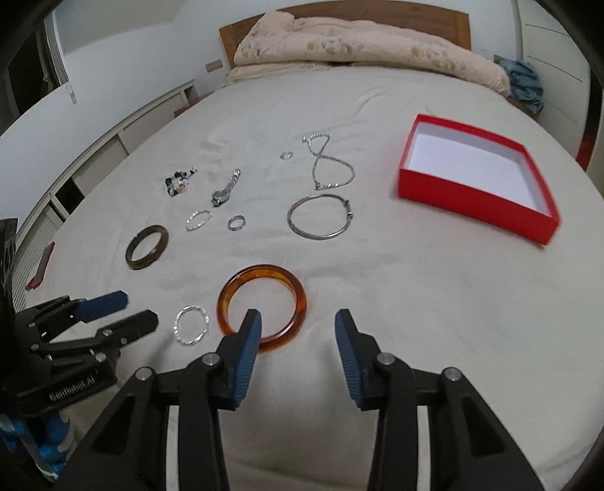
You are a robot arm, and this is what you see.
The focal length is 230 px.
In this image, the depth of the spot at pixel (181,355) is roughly 0.16 m.
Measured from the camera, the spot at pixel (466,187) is 0.17 m away.
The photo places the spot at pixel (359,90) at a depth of 0.55 m.
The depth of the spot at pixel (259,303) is 0.19 m.
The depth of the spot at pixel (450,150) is 0.28 m.
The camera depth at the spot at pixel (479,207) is 0.18 m.
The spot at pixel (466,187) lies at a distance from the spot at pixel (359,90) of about 0.56 m.
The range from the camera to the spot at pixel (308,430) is 0.12 m.
